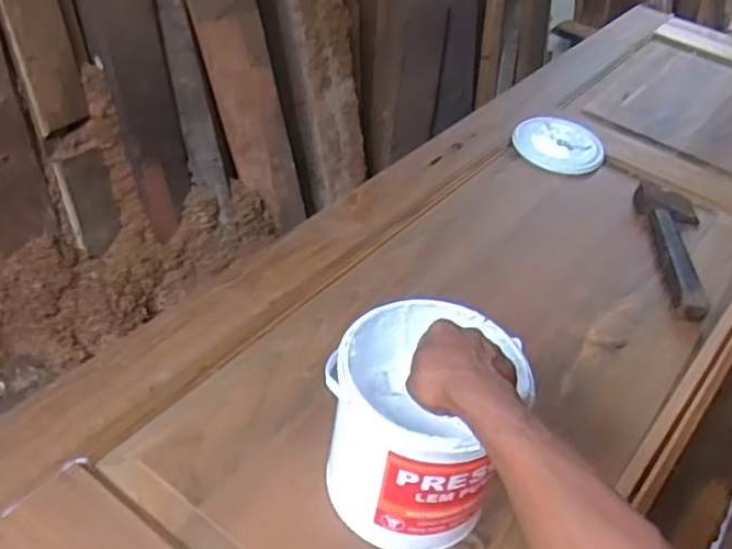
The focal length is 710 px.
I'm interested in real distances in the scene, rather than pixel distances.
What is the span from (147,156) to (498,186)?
62.1cm

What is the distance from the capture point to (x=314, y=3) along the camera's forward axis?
1.345 metres

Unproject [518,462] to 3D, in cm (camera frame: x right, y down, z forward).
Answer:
(10.2, 12.6, 47.5)

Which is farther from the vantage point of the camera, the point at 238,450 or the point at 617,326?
the point at 617,326

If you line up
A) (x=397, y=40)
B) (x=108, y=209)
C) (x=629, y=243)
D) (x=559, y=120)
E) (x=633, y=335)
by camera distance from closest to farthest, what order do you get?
(x=633, y=335), (x=629, y=243), (x=108, y=209), (x=559, y=120), (x=397, y=40)

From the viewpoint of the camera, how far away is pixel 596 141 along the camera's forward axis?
1356 mm

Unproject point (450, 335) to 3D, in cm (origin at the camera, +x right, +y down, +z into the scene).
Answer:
(7.2, 5.2, 59.9)

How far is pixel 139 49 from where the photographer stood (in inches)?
46.90

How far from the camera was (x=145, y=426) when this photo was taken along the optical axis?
2.628ft

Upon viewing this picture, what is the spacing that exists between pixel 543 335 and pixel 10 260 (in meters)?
0.841

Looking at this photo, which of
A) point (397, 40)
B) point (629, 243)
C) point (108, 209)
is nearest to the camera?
point (629, 243)

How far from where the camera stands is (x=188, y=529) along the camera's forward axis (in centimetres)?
71.3

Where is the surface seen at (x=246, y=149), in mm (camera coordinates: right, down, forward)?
(-233, -243, 1374)

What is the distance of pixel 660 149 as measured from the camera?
138.2 centimetres

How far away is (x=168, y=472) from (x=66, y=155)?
2.117ft

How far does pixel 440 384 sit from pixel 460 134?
88.9cm

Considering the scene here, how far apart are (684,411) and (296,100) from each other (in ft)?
3.270

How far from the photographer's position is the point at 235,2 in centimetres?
121.5

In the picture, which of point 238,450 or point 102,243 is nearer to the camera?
point 238,450

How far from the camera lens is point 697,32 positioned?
1.828m

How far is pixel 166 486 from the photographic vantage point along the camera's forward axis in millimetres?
745

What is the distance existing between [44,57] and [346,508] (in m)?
0.831

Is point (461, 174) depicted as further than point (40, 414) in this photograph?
Yes
